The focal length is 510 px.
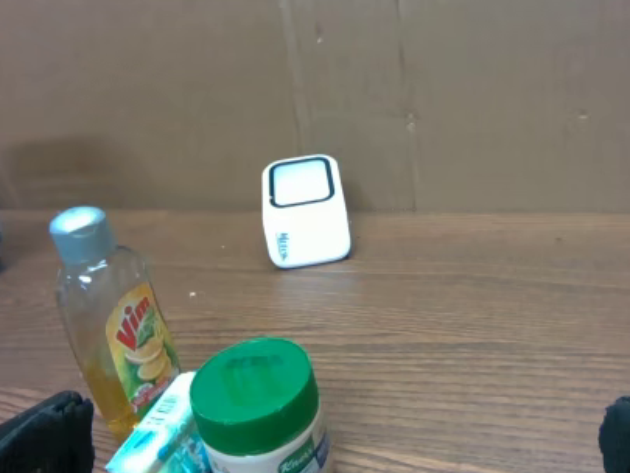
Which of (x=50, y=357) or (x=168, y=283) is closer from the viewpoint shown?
(x=50, y=357)

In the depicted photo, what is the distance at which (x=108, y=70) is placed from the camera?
745mm

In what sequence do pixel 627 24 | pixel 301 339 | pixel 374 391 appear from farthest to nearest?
1. pixel 627 24
2. pixel 301 339
3. pixel 374 391

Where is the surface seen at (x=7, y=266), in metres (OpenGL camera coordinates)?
(-0.402, -0.040, -0.700)

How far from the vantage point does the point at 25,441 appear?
8.1 cm

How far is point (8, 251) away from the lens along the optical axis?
29.77 inches

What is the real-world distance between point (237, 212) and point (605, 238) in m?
0.491

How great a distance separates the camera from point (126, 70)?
2.404ft

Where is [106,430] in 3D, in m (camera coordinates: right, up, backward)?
(-0.150, -0.141, -0.381)

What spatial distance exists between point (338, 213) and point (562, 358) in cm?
26.8

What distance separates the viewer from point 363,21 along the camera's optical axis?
57.1 cm

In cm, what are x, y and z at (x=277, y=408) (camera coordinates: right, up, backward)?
(-1.7, -8.5, -25.1)

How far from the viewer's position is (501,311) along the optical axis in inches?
16.61

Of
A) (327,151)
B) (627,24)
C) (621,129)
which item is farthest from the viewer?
(327,151)

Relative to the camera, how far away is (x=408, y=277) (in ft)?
1.642

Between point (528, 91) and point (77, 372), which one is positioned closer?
point (77, 372)

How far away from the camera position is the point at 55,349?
1.619 feet

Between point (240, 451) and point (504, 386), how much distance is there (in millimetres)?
193

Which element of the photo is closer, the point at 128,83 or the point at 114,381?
the point at 114,381

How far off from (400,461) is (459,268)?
0.243 m

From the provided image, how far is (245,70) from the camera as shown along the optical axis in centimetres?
65.9

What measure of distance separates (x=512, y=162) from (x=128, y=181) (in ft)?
1.911

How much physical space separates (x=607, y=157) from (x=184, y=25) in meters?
0.541
